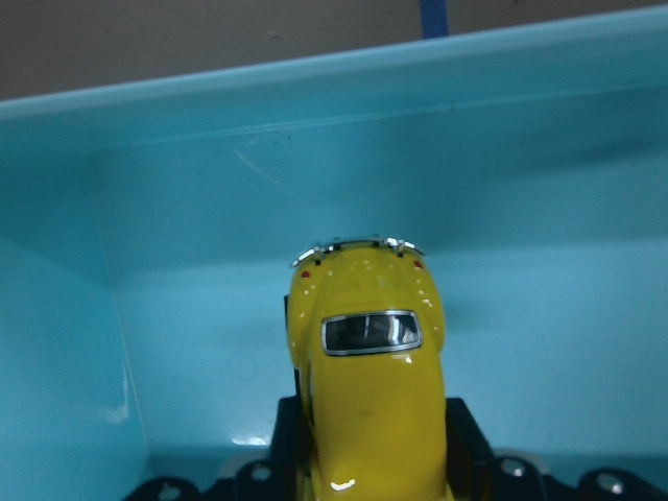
Q: distance left right from fingers to the car seen at (365,308)? Report lengths in mm.
A: left 4 mm
Q: what depth is the car seen at (365,308) at
Report lengths in mm.
A: ~131 mm
